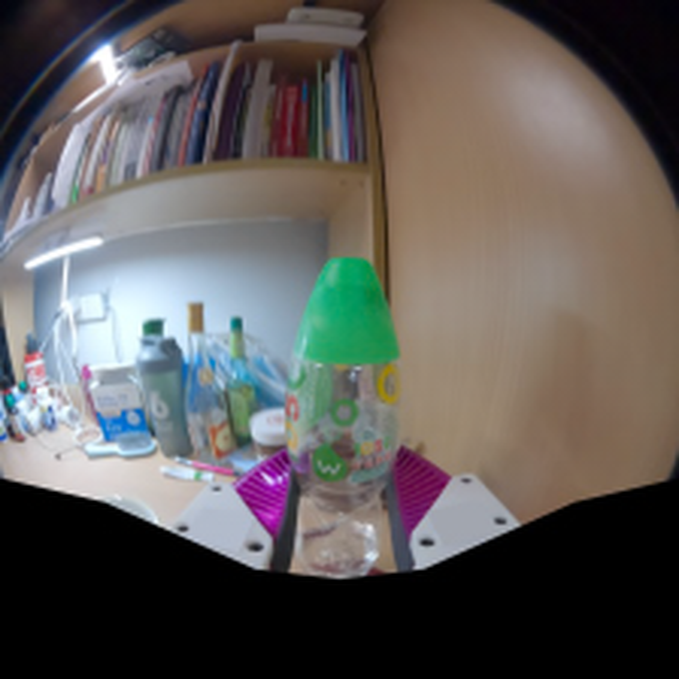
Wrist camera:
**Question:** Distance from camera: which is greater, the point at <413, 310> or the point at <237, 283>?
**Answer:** the point at <237, 283>

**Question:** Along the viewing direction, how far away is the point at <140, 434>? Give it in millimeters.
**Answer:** ~380 mm

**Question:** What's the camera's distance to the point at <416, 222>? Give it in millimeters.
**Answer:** ~261 mm

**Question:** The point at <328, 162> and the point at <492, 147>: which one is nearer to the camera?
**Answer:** the point at <492, 147>

